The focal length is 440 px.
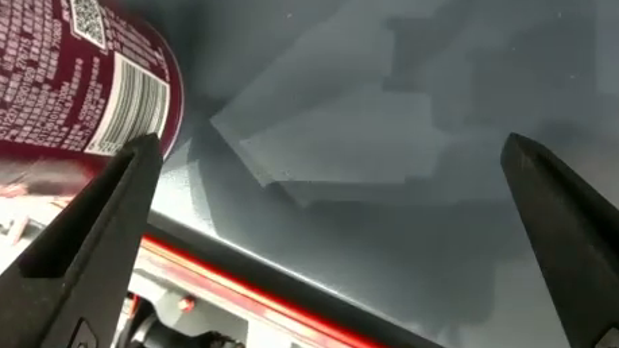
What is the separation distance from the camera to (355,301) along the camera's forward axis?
0.144 metres

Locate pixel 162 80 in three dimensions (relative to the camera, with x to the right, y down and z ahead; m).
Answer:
(-0.046, -0.029, 0.137)

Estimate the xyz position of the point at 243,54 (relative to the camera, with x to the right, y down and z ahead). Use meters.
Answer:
(-0.022, -0.040, 0.149)

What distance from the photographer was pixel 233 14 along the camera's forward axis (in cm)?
15.0

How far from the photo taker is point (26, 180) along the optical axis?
10.7 centimetres

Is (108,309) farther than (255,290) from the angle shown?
No

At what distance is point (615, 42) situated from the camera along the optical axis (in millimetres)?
147

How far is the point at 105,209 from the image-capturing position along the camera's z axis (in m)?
0.094

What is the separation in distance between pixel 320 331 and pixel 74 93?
101 mm

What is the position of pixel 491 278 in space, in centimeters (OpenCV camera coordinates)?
(5.8, 3.3, 14.4)

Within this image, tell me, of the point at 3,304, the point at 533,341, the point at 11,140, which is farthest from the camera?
the point at 533,341

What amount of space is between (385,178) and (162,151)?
0.073 meters

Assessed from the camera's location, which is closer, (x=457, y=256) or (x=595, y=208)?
(x=595, y=208)

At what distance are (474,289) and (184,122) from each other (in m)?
0.109

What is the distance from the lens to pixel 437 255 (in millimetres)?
145

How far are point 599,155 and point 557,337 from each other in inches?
2.34

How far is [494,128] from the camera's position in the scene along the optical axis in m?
0.147

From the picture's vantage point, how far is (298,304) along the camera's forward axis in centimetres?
14.8

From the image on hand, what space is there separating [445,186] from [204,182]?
3.12 inches

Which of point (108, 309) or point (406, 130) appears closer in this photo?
point (108, 309)

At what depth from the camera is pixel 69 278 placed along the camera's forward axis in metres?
0.077

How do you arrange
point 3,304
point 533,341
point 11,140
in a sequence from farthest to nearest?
point 533,341, point 11,140, point 3,304
